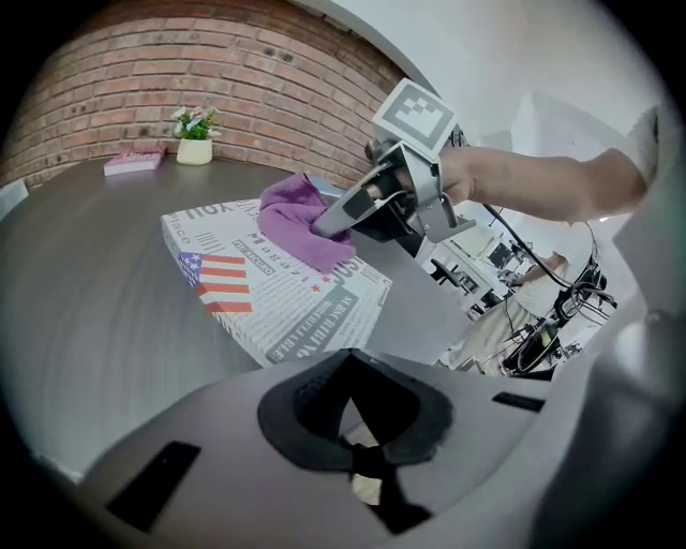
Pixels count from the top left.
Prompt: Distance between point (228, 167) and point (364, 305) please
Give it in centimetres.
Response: Somewhere around 59.9 cm.

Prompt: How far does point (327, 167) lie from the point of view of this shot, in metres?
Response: Looks like 0.696 m.

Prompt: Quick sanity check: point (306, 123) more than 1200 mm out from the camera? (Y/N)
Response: N

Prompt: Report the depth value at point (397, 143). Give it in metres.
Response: Depth: 0.121 m.

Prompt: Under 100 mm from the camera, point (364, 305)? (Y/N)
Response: N

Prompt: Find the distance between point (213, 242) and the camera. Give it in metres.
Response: The depth is 0.133 m.

